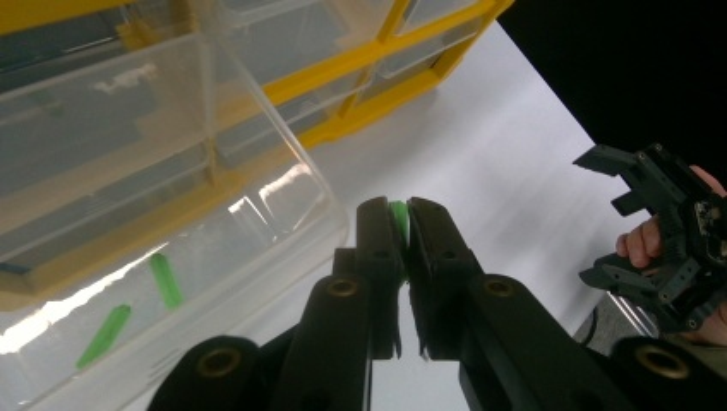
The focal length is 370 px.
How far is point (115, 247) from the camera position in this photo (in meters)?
0.244

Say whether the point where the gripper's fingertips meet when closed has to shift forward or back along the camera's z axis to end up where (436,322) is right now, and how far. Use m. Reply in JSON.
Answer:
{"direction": "back", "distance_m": 0.035}

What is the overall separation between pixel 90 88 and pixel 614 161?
1.100 feet

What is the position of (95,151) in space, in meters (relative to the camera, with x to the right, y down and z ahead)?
(-0.103, -0.021, 0.142)

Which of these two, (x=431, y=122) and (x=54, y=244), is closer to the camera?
(x=54, y=244)

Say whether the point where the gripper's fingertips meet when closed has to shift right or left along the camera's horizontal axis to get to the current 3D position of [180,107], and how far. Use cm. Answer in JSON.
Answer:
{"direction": "left", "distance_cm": 8.1}

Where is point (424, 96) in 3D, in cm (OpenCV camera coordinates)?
(6.4, -11.5, 39.3)

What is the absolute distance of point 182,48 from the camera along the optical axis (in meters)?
0.112

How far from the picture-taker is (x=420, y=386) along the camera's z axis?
300 millimetres

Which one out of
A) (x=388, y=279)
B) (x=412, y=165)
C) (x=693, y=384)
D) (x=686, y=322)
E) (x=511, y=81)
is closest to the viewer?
(x=693, y=384)

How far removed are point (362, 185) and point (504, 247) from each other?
0.156 metres

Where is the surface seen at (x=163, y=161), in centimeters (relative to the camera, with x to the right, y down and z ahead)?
(-9.9, -2.2, 18.3)

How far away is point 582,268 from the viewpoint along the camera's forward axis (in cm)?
39.4

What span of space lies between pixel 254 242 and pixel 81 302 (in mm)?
117

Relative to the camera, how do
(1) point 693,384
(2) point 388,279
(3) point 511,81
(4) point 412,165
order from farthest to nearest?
(3) point 511,81, (4) point 412,165, (2) point 388,279, (1) point 693,384

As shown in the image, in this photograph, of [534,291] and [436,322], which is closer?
[436,322]

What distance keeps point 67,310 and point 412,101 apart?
334 mm

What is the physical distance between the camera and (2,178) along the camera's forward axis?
13.1 cm

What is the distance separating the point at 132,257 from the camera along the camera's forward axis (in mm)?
260

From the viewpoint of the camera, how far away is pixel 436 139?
38.2 centimetres

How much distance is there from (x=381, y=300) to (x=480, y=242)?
0.304m

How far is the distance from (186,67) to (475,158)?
32.1cm

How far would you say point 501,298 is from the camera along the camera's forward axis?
2.67 inches

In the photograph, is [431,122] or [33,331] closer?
[33,331]

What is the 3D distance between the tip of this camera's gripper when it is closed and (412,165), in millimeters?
256

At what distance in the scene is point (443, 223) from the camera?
0.302 feet

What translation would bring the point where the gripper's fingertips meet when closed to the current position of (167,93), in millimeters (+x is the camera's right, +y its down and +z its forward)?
(-80, -47, 18)
